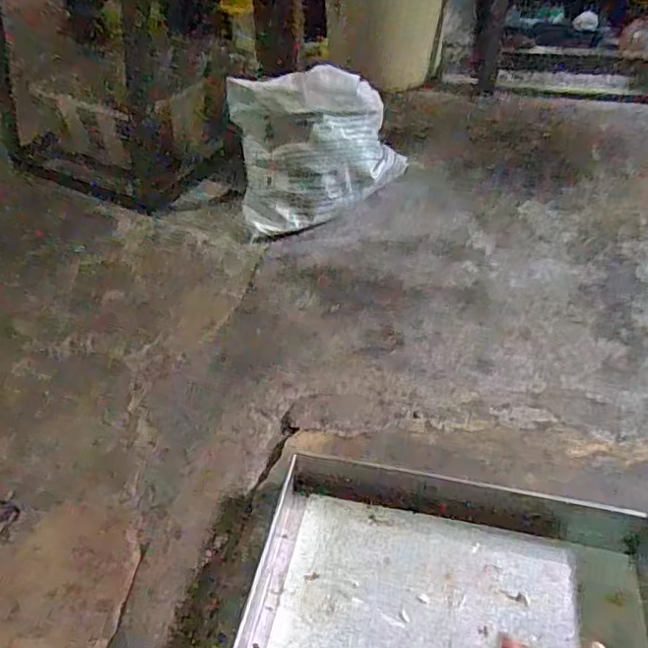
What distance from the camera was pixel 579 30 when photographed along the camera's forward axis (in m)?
1.777

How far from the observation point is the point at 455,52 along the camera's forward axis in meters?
1.869

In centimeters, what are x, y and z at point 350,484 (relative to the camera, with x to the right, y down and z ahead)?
(3.6, 22.0, 80.2)

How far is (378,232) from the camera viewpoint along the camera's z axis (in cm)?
124.7

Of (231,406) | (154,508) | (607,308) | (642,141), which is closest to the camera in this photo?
(154,508)

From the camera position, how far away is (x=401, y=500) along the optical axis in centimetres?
79.6

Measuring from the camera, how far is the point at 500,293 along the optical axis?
1099 millimetres

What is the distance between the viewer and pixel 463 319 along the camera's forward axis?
3.445 feet

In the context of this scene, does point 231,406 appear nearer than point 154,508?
No

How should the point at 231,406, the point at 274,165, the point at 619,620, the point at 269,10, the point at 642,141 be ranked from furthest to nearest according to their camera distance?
the point at 269,10, the point at 642,141, the point at 274,165, the point at 231,406, the point at 619,620

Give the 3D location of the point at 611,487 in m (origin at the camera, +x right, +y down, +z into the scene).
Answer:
(0.394, 0.225, 0.800)

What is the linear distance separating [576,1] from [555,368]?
1.366 meters

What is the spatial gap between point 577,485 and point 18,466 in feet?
2.653

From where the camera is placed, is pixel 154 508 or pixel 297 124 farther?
pixel 297 124

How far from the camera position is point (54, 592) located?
731 millimetres

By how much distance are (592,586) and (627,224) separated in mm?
814

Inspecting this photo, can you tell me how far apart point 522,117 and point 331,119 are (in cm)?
72.7

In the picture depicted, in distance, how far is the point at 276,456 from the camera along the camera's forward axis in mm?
858

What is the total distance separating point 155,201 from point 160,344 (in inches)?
17.69

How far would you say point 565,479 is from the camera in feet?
2.666

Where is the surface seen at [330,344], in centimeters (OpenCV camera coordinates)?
(1.1, 3.5, 101.4)

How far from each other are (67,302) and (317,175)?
54.4cm

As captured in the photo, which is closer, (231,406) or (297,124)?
(231,406)
